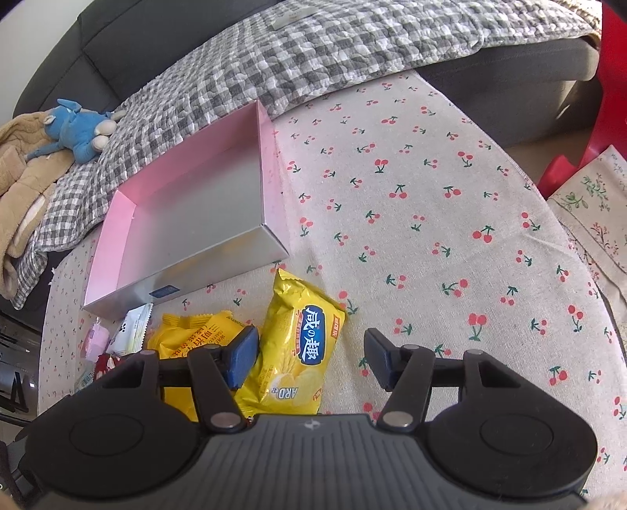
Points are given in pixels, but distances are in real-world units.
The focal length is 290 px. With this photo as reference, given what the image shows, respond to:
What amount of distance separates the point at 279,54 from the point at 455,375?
39.4cm

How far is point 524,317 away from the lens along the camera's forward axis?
0.15 metres

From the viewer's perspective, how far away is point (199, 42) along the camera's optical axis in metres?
0.58

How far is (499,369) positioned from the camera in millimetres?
72

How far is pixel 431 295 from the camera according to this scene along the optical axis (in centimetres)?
17.9

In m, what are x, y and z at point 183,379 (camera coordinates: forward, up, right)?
(0.086, -0.038, -0.042)

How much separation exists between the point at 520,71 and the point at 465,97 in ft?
0.39

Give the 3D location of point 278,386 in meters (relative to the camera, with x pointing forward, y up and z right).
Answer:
(0.145, -0.063, -0.017)

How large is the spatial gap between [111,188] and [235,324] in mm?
394

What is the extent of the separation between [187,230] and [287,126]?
0.554 ft

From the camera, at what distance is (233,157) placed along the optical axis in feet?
1.08

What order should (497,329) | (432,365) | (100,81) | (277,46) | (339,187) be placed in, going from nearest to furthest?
(432,365) → (497,329) → (339,187) → (277,46) → (100,81)

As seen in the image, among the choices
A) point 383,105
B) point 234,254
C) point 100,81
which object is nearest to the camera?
point 234,254

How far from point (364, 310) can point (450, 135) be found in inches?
7.17

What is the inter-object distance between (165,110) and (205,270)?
0.33 meters

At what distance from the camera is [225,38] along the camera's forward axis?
0.50m

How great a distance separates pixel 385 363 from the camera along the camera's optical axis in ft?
0.33

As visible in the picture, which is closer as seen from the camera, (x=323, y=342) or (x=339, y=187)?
(x=323, y=342)

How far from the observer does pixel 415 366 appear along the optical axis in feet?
0.27

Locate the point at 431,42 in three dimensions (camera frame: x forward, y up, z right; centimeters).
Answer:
(26.6, 28.5, 15.3)

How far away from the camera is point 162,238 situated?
0.32m

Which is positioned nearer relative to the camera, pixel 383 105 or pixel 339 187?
pixel 339 187

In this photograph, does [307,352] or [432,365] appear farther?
[307,352]
